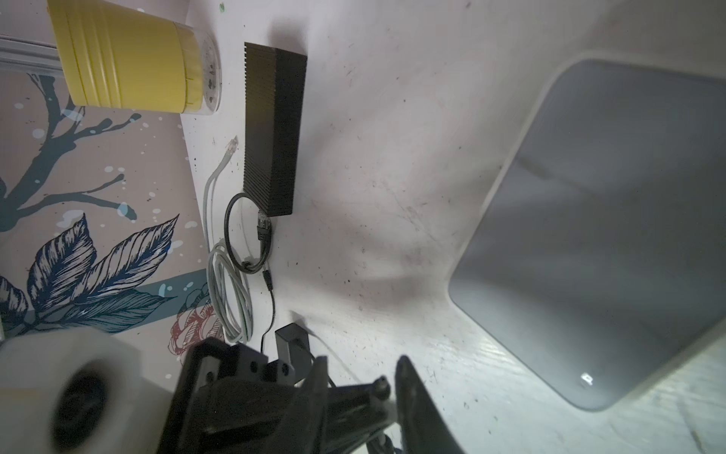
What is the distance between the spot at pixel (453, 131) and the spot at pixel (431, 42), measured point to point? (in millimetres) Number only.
46
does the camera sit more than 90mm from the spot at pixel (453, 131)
yes
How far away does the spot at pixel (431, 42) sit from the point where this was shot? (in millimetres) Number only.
134
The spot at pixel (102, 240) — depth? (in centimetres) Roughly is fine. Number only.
55
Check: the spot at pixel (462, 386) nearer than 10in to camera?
yes
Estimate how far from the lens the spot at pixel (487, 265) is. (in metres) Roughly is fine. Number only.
0.11
